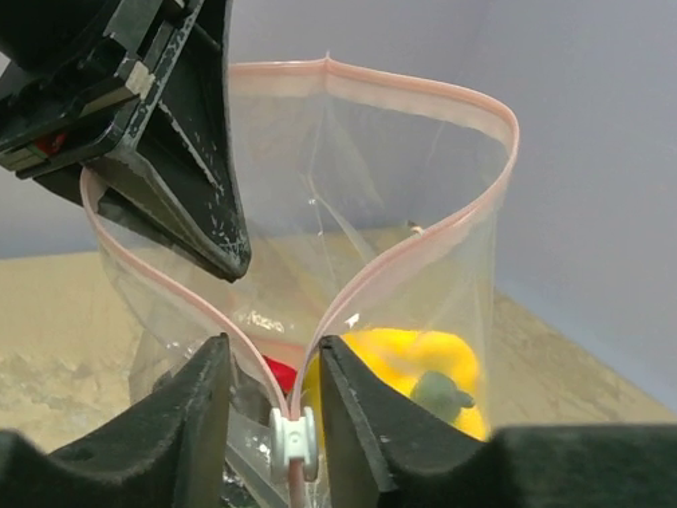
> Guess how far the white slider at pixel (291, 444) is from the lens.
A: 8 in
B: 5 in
B: 5 in
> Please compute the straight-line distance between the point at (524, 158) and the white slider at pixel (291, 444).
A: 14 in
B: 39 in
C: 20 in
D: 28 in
D: 28 in
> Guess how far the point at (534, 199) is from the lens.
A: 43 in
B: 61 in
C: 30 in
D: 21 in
C: 30 in
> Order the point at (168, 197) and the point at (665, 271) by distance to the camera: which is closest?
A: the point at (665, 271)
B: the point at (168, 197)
B: the point at (168, 197)
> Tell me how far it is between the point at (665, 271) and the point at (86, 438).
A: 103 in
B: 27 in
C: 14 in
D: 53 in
B: 27 in
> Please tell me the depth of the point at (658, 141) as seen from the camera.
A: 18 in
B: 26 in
B: 26 in
